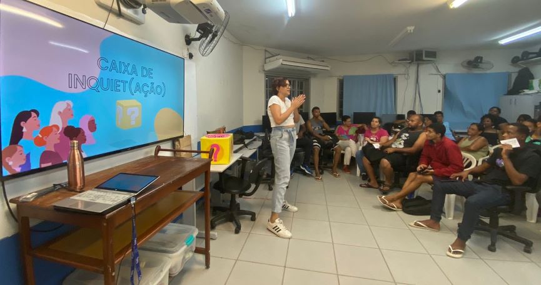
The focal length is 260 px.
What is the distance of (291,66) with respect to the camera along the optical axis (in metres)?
5.32

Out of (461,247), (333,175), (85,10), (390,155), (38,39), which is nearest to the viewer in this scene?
(38,39)

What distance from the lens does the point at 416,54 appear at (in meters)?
5.79

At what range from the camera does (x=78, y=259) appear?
120cm

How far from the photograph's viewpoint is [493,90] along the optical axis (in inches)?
229

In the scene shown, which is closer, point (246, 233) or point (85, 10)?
point (85, 10)

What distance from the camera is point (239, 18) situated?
3729mm

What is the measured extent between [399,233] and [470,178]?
1.31m

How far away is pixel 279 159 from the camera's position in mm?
2506

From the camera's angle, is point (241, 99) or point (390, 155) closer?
point (390, 155)

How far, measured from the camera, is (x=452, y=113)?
6.12 m

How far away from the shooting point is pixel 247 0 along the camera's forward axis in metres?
3.10

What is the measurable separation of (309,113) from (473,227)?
4.58 metres

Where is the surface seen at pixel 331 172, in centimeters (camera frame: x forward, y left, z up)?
(504, -116, -58)

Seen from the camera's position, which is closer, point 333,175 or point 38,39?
point 38,39

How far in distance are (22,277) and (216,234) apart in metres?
1.43

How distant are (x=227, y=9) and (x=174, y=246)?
9.60 ft

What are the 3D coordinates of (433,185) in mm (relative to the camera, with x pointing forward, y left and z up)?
(2799, -1739, -453)

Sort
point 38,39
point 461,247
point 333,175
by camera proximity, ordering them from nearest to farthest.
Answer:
1. point 38,39
2. point 461,247
3. point 333,175

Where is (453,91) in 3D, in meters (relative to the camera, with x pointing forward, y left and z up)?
(6.02, -4.19, 1.16)

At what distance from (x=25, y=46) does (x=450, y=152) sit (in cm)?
344

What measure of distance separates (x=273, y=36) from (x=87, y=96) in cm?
366

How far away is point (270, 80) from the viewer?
592cm
